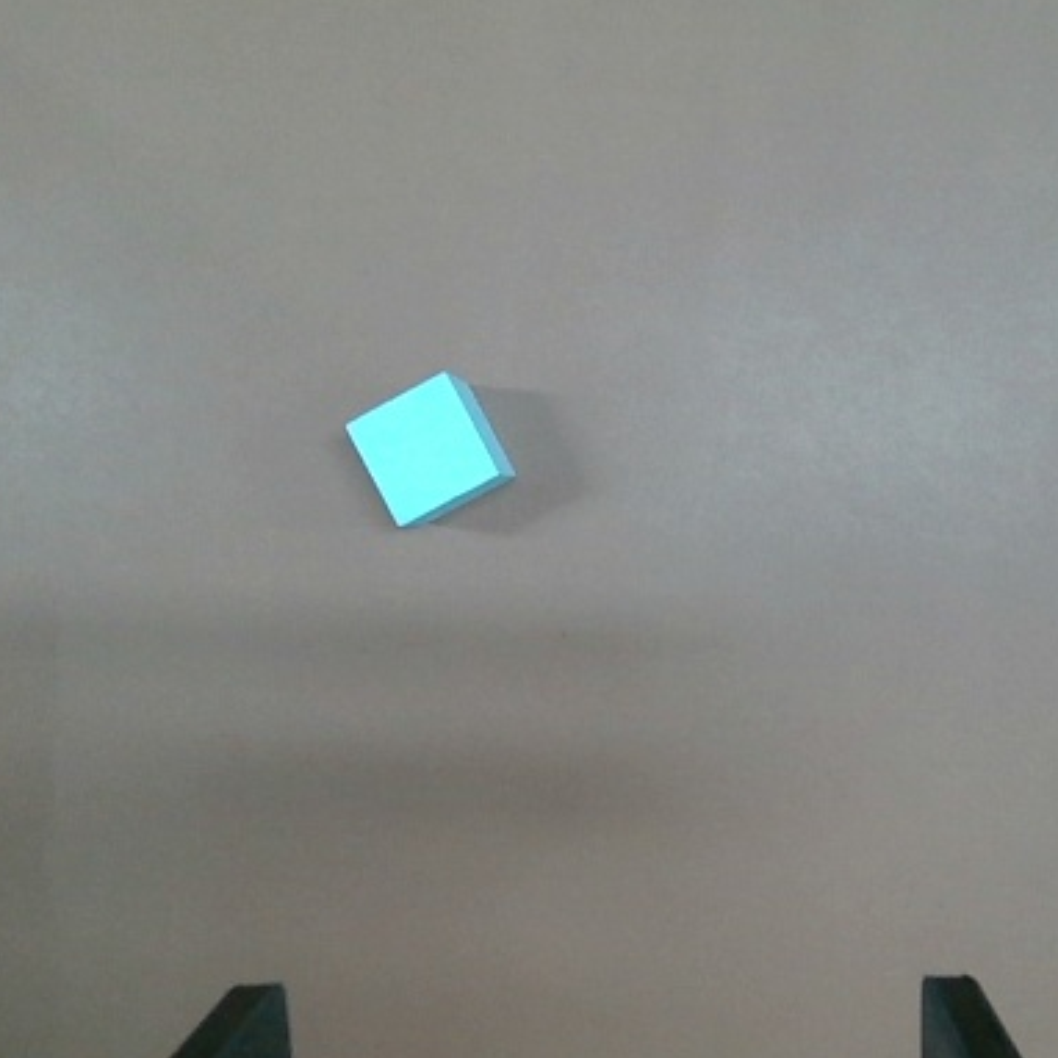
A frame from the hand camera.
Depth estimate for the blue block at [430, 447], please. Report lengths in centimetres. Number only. 54.3
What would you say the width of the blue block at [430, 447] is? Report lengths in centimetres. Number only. 6.4
